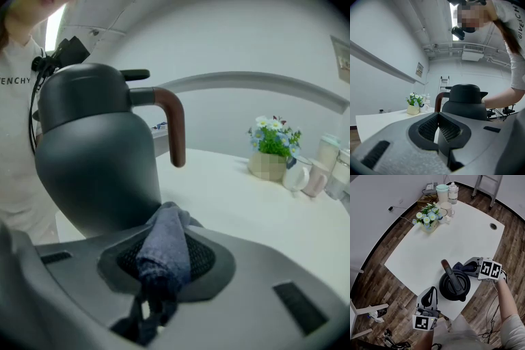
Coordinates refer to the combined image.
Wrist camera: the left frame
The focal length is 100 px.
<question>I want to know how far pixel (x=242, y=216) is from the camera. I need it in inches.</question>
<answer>About 7.0 in.</answer>
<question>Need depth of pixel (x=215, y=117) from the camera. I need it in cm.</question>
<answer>About 125.7 cm.</answer>
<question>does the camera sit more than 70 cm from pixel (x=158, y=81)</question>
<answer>Yes.</answer>
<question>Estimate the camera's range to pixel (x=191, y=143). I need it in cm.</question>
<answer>About 165.4 cm.</answer>
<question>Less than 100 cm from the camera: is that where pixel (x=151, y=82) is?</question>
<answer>No.</answer>
